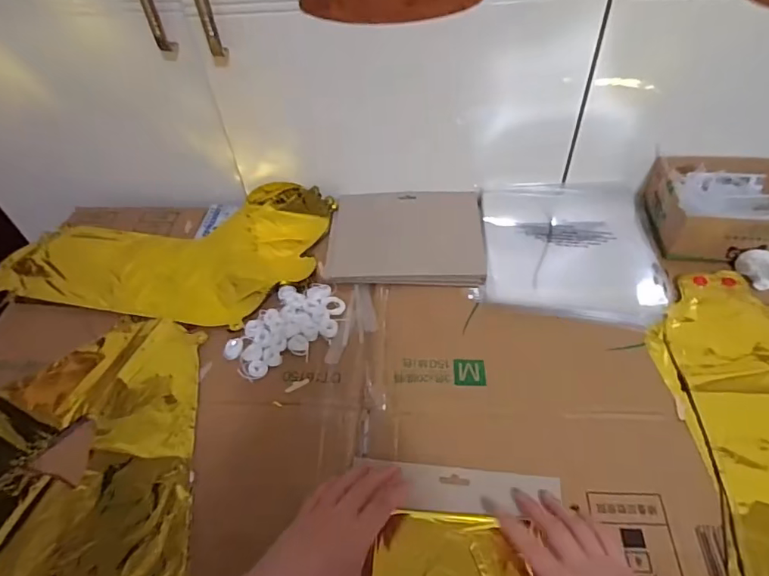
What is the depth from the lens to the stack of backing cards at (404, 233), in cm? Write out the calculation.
Edge pixels: (327, 242), (485, 242)
Real span parallel to the image plane: about 20.9 cm
Apparent span = 485 - 327 = 158 px
Focal length: about 510 px
Depth = focal length * real span / apparent span = 510 * 20.9 / 158 = 67.5 cm
